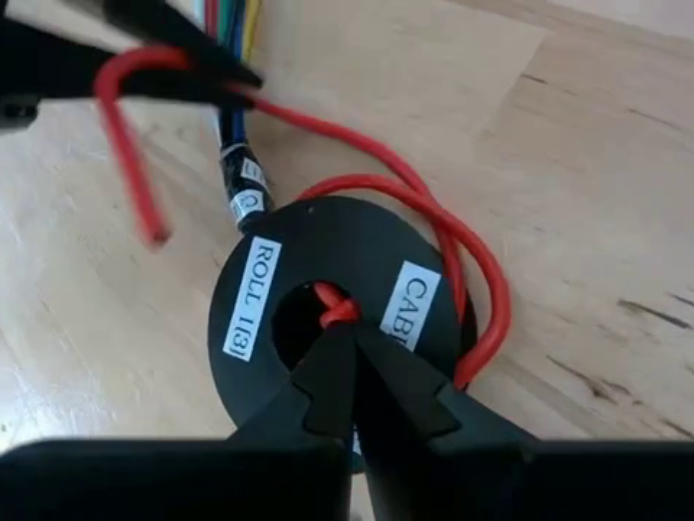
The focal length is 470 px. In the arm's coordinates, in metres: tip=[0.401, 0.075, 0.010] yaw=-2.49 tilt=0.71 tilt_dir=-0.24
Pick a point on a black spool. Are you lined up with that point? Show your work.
Black spool: at (336, 311)
Spot straight below the gripper: (385, 337)
Offset right in the image ~ -0.004 m
Offset up in the image ~ 0.005 m
Image right, in the arm's axes = (cos(yaw), sin(yaw)) = (cos(-2.49), sin(-2.49)) = (-0.795, -0.606)
Image up, in the arm's axes = (-sin(yaw), cos(yaw)) = (0.606, -0.795)
Move = offset right * image right + offset up * image up = -0.004 * (-0.795, -0.606) + 0.005 * (0.606, -0.795) = (0.006, -0.002) m
Goal = tip + move = (0.401, 0.075) + (0.006, -0.002) = (0.407, 0.073) m
Distance to move = sqrt(0.006**2 + (-0.002)**2) = 0.006 m
Lined up (within 0.02 m)? 0.006 < 0.02, so yes
